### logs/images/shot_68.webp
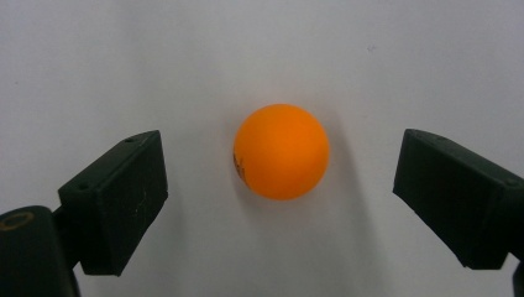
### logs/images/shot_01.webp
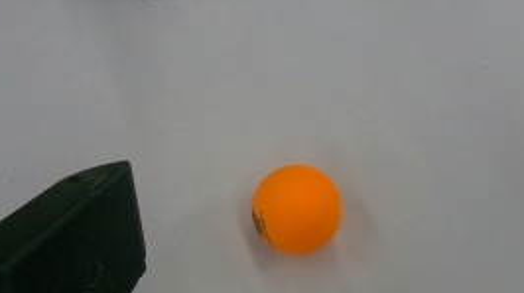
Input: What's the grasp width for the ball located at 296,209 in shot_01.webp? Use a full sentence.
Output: A grasp on the ball located at 296,209 in shot_01.webp requires a jaw opening of about 3.8 cm.
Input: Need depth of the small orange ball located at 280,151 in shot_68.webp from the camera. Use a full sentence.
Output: The z-distance from the camera to the small orange ball located at 280,151 in shot_68.webp is 9.8 cm.
